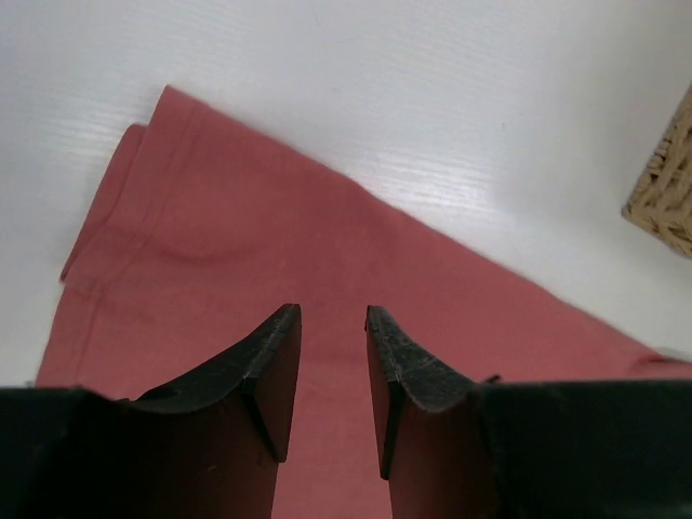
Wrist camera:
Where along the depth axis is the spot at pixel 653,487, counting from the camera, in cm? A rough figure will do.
3 centimeters.
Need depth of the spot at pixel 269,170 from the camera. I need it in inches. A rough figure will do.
9 inches from the camera.
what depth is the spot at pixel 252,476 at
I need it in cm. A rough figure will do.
Close to 8 centimeters.
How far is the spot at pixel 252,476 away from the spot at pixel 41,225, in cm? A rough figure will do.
They're about 20 centimeters apart.
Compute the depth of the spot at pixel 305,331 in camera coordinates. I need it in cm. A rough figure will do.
Its depth is about 27 centimeters.
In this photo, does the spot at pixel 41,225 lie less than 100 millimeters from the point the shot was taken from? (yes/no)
no
